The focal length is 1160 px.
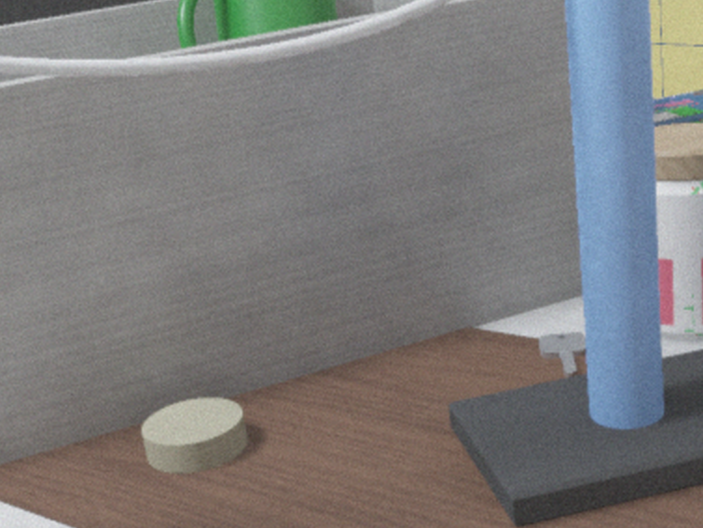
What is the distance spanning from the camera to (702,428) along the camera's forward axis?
17.93 inches

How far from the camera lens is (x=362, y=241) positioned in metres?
0.585

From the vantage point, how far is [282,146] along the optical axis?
0.555 m

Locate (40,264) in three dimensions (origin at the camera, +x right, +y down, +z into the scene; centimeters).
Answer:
(-13.9, 0.0, 52.4)

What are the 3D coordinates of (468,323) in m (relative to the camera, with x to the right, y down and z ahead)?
(0.063, 0.032, 0.622)

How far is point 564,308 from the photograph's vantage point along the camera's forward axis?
24.90 inches

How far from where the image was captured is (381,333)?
60.2 cm

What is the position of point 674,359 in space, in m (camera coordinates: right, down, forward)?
(0.145, 0.043, 0.518)

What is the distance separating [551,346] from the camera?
1.892 feet

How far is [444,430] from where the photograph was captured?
0.515 meters

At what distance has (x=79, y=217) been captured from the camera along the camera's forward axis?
1.725 feet

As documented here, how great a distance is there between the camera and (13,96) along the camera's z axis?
19.77 inches
